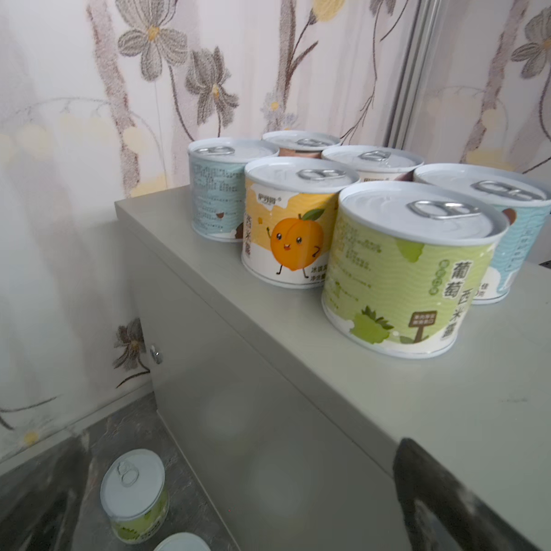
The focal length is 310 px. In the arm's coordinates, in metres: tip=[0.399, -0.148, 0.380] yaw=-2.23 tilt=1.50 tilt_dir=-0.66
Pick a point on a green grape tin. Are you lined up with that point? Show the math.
Green grape tin: pixel (404, 286)
Where the gripper would land if it went straight down: (237, 490)
Gap right in the picture ≈ 0.075 m
Gap up in the picture ≈ 0.060 m
Picture right, in the arm's axes = (cos(yaw), sin(yaw)) = (cos(-2.23), sin(-2.23)) = (-0.612, -0.790)
Picture up, in the arm's axes = (-sin(yaw), cos(yaw)) = (0.790, -0.612)
Move = gap right × picture right + gap up × picture up = 0.075 × (-0.612, -0.790) + 0.060 × (0.790, -0.612) = (0.002, -0.096) m
New position = tip + move = (0.399, -0.148) + (0.002, -0.096) = (0.401, -0.244) m
Length of the move = √(0.002² + (-0.096)²) = 0.096 m
Lined up (within 0.02 m)? 0.096 ≥ 0.02, so no
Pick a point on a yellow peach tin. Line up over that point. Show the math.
Yellow peach tin: pixel (289, 228)
Where the gripper would land if it went straight down: (237, 490)
Gap right in the picture ≈ 0.032 m
Gap up in the picture ≈ 0.116 m
Picture right, in the arm's axes = (cos(yaw), sin(yaw)) = (cos(-2.23), sin(-2.23)) = (-0.612, -0.790)
Picture up, in the arm's axes = (-sin(yaw), cos(yaw)) = (0.790, -0.612)
Move = gap right × picture right + gap up × picture up = 0.032 × (-0.612, -0.790) + 0.116 × (0.790, -0.612) = (0.072, -0.096) m
New position = tip + move = (0.399, -0.148) + (0.072, -0.096) = (0.471, -0.244) m
Length of the move = √(0.072² + (-0.096)²) = 0.120 m
Lined up before the move (within 0.02 m)? 0.120 ≥ 0.02, so no
